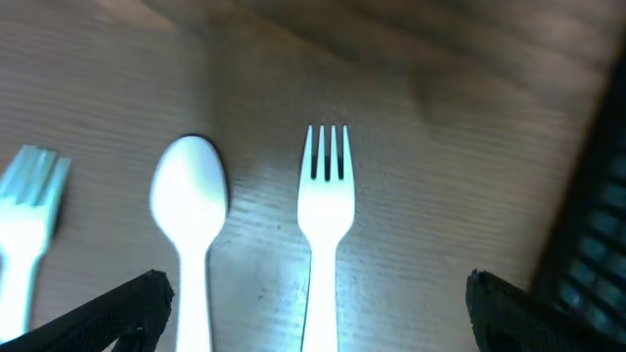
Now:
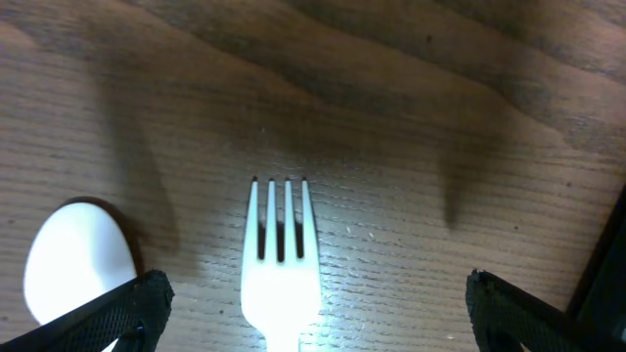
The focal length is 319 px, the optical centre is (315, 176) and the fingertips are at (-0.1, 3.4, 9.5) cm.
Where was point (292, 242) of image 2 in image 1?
[335, 168]
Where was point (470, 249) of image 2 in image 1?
[465, 186]
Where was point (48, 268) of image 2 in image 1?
[168, 181]
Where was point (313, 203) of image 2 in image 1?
[350, 141]
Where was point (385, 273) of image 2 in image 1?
[400, 202]
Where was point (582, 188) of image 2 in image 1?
[551, 139]
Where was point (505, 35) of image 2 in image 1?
[486, 24]
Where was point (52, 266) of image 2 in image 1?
[170, 180]
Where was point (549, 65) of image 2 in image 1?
[519, 46]
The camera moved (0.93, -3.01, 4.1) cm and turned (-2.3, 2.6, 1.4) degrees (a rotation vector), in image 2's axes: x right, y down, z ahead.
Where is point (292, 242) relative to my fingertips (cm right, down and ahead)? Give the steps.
Match in image 1: (335, 168)
Lens distortion: small
With the camera's turn undone = (335, 168) rotated by (2.3, -2.6, -1.4) degrees = (320, 155)
Parallax in y = 155 − 242 = -87 px
Pixels from centre = 155 − 176 = -21 px
Depth = (focal length × move down − pixels from centre × move ahead) / parallax = (319 × (-3.01) − (-21) × 4.1) / (-87) = (-960.19 − (-86.1)) / (-87) = -874.09 / (-87) = 10.0 cm
Right of the camera = (x − centre x) × depth / focal length = (292 − 315) × 10.0 / 319 = -0.7 cm
Down from the camera = (y − centre y) × depth / focal length = (242 − 176) × 10.0 / 319 = 2.1 cm
From the fingertips = (right, down, depth) − fingertips = (-0.7, 2.1, 10.0) − (-0.1, 3.4, 9.5) = (-0.6, -1.3, 0.5) cm
If I closed now, would that point be between the fingertips? maybe
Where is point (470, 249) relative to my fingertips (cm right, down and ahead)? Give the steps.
Match in image 1: (465, 186)
Lens distortion: small
With the camera's turn undone = (465, 186) rotated by (2.3, -2.6, -1.4) degrees = (448, 170)
Parallax in y = 170 − 249 = -79 px
Pixels from centre = 170 − 176 = -6 px
Depth = (focal length × move down − pixels from centre × move ahead) / parallax = (319 × (-3.01) − (-6) × 4.1) / (-79) = (-960.19 − (-24.6)) / (-79) = -935.59 / (-79) = 11.8 cm
Right of the camera = (x − centre x) × depth / focal length = (470 − 315) × 11.8 / 319 = 5.7 cm
Down from the camera = (y − centre y) × depth / focal length = (249 − 176) × 11.8 / 319 = 2.7 cm
From the fingertips = (right, down, depth) − fingertips = (5.7, 2.7, 11.8) − (-0.1, 3.4, 9.5) = (5.8, -0.7, 2.3) cm
If I closed now, would that point be between the fingertips? no
